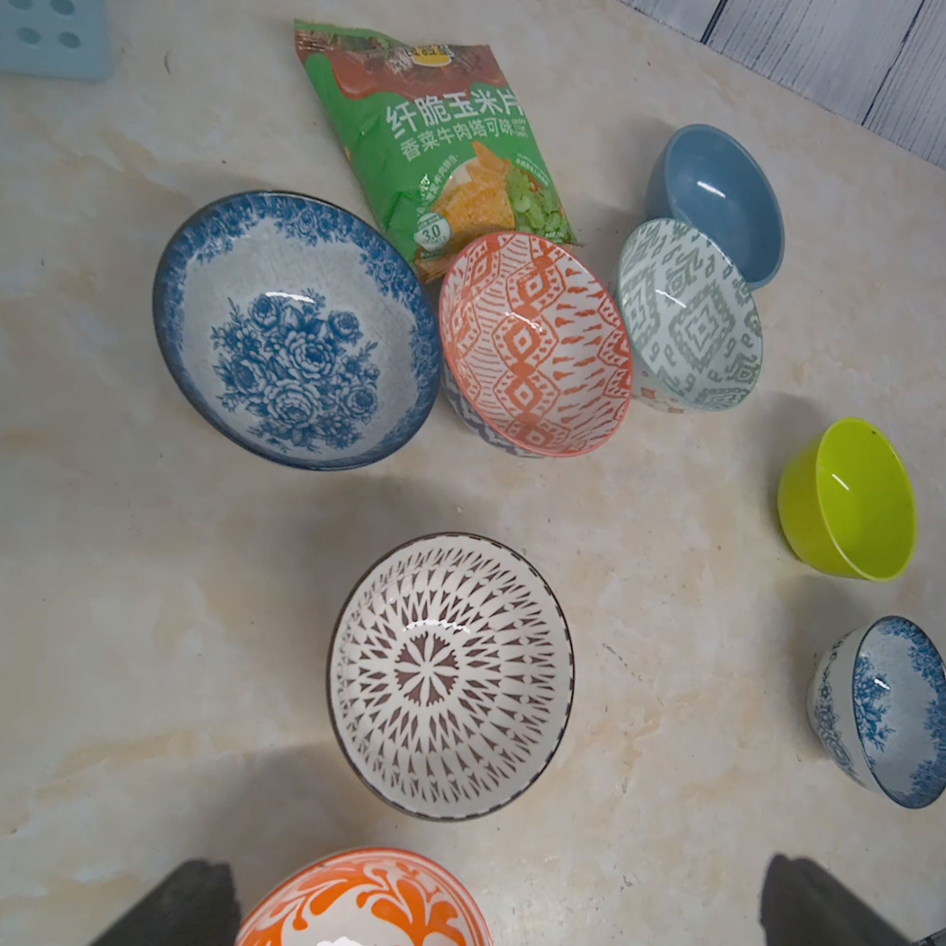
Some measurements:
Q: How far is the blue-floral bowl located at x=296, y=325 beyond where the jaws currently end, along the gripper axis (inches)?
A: 9.8 inches
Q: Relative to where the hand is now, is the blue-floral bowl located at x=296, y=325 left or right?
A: left
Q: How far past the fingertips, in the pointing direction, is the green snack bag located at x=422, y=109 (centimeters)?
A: 31.6 centimeters
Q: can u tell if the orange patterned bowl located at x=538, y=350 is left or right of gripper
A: right
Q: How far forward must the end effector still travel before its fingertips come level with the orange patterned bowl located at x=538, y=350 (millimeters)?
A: 294 millimeters
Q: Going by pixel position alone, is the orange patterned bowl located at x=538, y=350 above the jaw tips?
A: yes
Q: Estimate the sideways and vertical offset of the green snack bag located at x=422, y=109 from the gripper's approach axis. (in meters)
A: 0.028 meters left; 0.140 meters up
